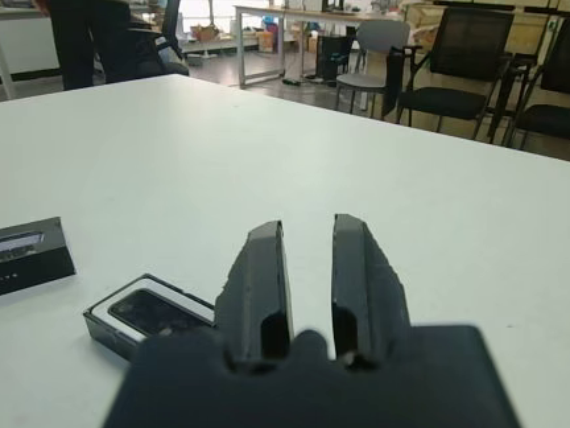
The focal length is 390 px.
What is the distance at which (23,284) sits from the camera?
300 mm

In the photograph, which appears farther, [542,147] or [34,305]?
[542,147]

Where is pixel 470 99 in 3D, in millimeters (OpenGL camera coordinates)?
(1055, 650, -2202)

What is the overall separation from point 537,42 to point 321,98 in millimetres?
1622

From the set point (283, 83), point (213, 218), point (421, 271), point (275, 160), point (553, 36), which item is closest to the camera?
point (421, 271)

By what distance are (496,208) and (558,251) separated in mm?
87

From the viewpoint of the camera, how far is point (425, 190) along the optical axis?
452mm

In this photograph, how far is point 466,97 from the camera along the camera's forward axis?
2.224 m

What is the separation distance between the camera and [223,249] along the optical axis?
1.135 ft

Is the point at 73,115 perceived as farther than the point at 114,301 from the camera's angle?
Yes

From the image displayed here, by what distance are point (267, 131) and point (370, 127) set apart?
17.2cm

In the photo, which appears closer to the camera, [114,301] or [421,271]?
[114,301]

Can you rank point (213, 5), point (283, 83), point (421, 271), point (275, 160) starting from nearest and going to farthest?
point (421, 271) → point (275, 160) → point (283, 83) → point (213, 5)

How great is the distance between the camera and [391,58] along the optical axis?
217.8cm

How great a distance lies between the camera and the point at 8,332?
0.262 meters

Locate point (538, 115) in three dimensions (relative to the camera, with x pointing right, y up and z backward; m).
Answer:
(1.415, 0.551, -2.116)

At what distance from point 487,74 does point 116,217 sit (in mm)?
2358

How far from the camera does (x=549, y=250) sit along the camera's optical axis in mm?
346

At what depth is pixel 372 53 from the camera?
2.577m

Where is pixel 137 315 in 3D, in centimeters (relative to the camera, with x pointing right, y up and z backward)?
(-9.1, -6.3, -24.7)

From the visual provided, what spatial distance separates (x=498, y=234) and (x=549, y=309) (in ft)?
0.348

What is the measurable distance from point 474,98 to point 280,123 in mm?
1952

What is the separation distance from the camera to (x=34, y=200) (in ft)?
1.383
